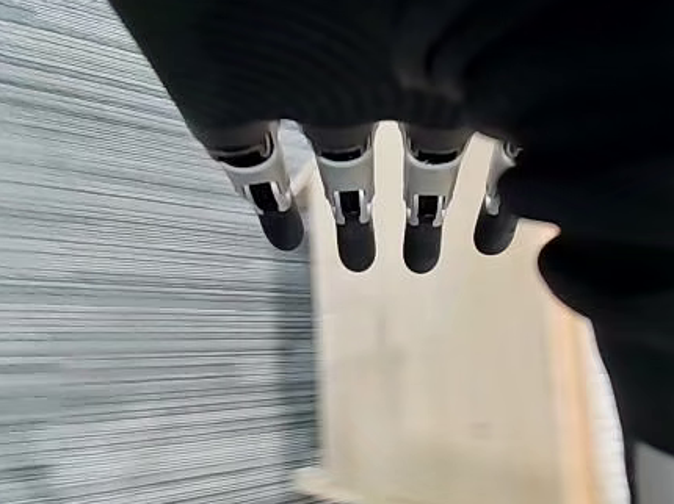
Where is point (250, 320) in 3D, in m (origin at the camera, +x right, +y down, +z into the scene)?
(-0.102, 0.082, 0.592)

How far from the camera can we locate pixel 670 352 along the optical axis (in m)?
0.06

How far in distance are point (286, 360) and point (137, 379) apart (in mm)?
160

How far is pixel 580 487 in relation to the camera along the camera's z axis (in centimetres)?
29.1

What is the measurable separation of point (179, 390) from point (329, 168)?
1.528ft

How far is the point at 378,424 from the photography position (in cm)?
49.8

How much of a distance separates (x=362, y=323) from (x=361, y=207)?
0.38 m

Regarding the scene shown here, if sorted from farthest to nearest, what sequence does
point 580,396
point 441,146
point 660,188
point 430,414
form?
1. point 430,414
2. point 580,396
3. point 441,146
4. point 660,188

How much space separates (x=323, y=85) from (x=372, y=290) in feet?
1.53

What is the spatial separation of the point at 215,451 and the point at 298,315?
0.605 feet

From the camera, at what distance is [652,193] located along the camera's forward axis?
0.162 feet

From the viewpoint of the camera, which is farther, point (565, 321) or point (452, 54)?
point (565, 321)

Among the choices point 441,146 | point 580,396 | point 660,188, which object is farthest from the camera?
point 580,396

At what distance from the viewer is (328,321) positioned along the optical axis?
1.993 feet

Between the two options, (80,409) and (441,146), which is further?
(80,409)

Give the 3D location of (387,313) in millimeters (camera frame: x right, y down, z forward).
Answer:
(53, 64, 504)

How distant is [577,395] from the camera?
0.31 m

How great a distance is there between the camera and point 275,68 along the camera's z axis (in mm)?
73

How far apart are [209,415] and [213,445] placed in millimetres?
34

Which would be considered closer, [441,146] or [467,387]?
[441,146]

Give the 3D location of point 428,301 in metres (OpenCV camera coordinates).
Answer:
(0.085, 0.045, 0.446)

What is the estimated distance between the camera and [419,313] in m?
0.46

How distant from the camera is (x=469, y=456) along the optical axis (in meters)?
0.38
